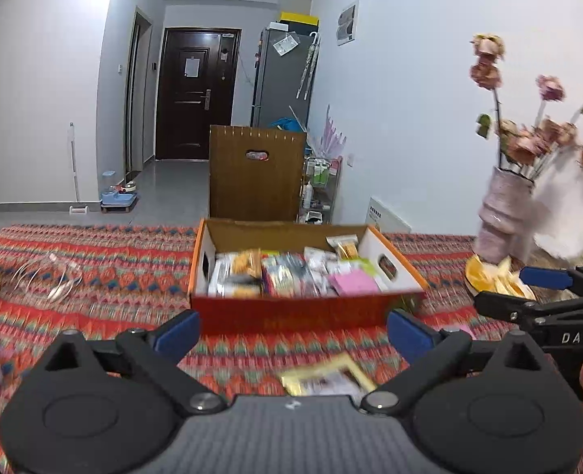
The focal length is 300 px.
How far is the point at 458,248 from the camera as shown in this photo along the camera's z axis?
2.361 ft

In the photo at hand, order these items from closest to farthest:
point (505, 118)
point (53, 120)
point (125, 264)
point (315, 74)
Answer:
point (125, 264) < point (505, 118) < point (53, 120) < point (315, 74)

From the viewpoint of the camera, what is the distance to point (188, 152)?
4408 mm

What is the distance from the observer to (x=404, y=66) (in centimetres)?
125.1

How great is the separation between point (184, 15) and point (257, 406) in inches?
196.62

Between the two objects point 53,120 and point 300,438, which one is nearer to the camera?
point 300,438

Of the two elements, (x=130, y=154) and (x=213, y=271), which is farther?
(x=130, y=154)

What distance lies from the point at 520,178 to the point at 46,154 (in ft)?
10.54

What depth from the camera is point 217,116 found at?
14.097ft

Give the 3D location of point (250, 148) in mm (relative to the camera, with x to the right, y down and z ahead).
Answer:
(-164, -351, 1167)

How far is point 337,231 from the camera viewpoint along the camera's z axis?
588mm

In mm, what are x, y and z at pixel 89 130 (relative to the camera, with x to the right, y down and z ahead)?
(-1742, -920, 2083)

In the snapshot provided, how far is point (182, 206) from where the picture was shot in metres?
2.73

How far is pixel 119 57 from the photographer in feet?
7.39

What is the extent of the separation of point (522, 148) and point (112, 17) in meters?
3.03

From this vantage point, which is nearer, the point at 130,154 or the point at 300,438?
the point at 300,438

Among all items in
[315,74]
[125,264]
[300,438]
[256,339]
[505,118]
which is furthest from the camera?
[315,74]

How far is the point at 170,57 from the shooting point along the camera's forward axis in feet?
12.13

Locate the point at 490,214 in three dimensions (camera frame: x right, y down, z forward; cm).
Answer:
(50.1, -5.8, 64.6)

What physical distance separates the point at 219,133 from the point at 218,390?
1034mm

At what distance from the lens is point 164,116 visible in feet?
13.39

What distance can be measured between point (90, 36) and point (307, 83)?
7.001ft

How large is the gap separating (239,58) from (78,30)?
8.815 feet
